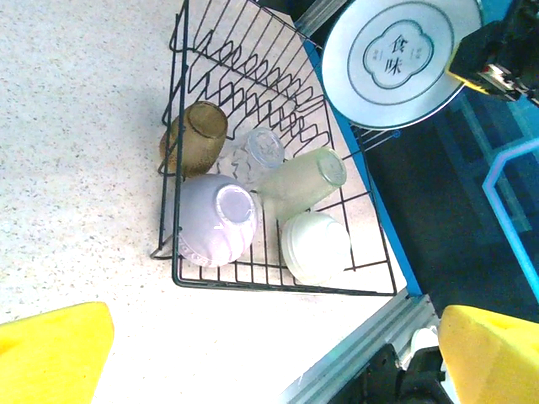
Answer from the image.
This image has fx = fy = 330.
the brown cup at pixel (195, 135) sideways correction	9 centimeters to the left
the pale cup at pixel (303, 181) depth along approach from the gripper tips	33 centimeters
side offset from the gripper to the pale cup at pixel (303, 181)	4 centimeters to the right
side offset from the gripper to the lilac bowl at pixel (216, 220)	6 centimeters to the left
